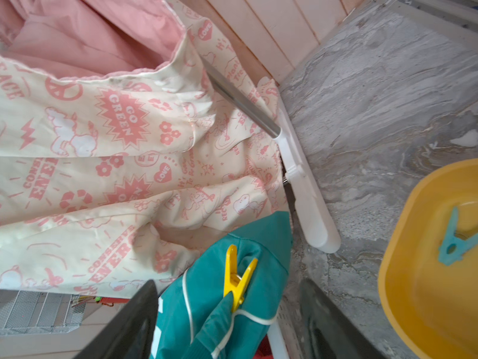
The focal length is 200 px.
Side of the teal clothespin at (458, 246) with respect to the end effector: left or right?
Answer:
right
Give me the fingertip distance to the yellow clothespin at (237, 277). Answer in millimeters. No need to be exact.
Answer:
102
